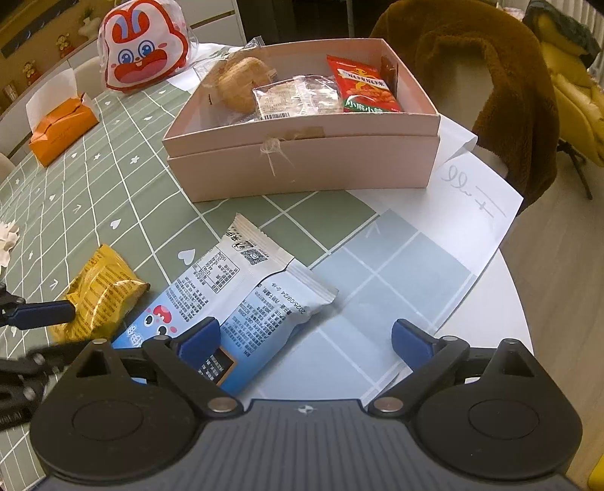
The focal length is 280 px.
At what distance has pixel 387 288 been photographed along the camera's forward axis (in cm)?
16.8

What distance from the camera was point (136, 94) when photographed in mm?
417

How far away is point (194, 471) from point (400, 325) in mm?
107

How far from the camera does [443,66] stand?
439 mm

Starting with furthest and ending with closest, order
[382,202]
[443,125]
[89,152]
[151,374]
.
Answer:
1. [89,152]
2. [443,125]
3. [382,202]
4. [151,374]

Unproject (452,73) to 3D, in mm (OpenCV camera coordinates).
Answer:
(304, -384, 440)

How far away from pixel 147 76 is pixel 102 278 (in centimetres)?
47.7

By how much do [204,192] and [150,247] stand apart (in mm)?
64

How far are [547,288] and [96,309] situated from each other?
54.33 inches

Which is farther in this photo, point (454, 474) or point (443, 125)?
point (443, 125)

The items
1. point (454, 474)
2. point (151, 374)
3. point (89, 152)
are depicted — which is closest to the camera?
point (454, 474)

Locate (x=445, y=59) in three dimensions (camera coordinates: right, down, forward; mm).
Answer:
(286, -409, 426)

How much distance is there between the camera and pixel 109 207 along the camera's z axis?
244 mm

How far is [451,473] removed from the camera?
34 mm

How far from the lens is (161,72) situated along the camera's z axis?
1.364ft

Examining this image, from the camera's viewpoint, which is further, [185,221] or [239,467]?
[185,221]

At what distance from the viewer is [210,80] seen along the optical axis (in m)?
0.231

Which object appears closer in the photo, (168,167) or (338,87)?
(338,87)

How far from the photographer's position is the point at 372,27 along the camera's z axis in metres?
1.606

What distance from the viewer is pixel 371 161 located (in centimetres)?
18.7

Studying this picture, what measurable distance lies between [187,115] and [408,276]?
21.2 cm

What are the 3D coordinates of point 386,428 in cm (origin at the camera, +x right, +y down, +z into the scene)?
(1.6, 3.5, 4.9)

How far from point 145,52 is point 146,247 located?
458mm
